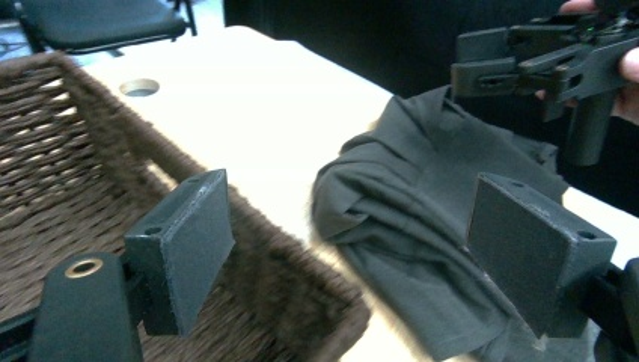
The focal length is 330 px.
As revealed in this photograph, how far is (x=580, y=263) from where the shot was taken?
0.067 metres

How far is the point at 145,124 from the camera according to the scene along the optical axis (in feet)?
0.604

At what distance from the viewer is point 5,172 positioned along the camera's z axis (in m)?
0.233

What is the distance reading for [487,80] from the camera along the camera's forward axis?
22.9cm

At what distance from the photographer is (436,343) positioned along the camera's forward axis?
22.8 cm

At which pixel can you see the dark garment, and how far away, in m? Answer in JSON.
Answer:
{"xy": [421, 219], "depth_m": 0.249}

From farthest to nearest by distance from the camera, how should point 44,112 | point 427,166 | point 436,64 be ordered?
point 436,64 > point 427,166 > point 44,112

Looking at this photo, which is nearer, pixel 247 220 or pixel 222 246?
pixel 222 246

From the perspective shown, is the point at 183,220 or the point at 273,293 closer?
the point at 183,220

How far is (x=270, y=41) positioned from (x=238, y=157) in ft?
1.004

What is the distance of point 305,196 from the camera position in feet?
1.065

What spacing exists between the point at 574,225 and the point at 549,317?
21 mm

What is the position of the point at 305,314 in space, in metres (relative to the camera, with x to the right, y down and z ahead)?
(-0.007, 0.065, 0.161)

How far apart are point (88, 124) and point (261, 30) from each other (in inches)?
52.30

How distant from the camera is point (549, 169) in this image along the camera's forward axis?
358 millimetres

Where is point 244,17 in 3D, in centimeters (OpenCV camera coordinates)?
(-32.0, -70.1, 139.2)

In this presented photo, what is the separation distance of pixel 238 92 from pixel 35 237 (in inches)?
10.73

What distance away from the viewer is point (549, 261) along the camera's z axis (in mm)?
71
